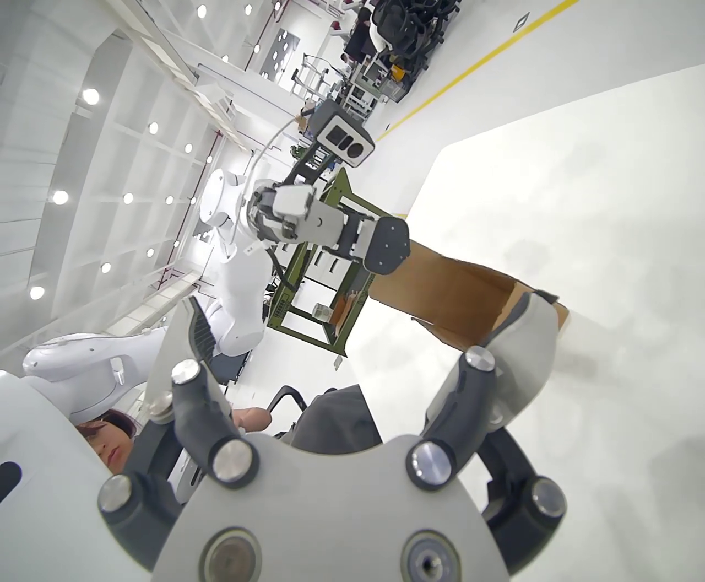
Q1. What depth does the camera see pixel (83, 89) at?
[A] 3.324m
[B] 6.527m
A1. [A] 3.324m

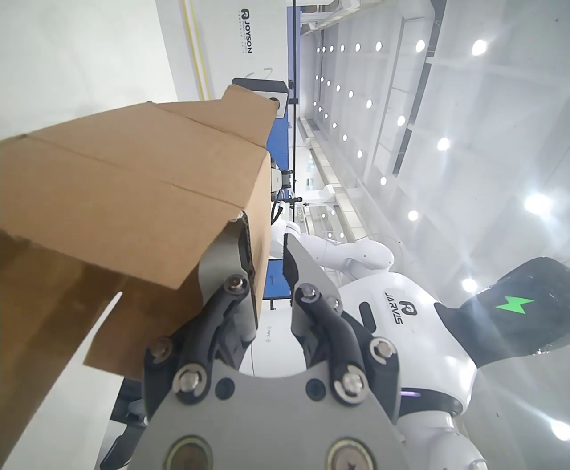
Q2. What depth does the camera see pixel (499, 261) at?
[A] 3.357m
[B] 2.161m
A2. [A] 3.357m

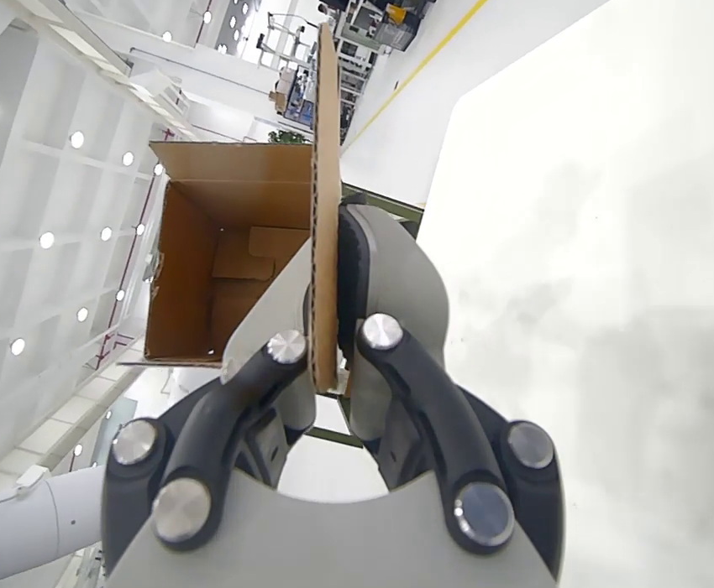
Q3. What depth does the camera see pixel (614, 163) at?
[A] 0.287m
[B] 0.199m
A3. [A] 0.287m

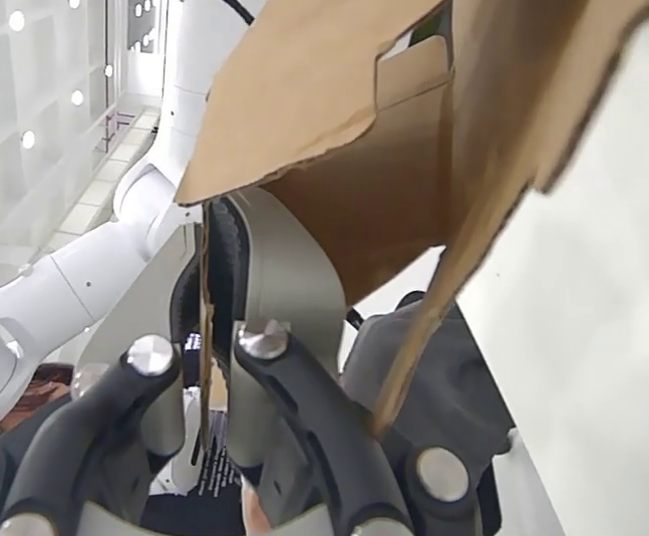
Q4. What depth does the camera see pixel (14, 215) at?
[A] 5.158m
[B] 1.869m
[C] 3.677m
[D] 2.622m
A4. [A] 5.158m

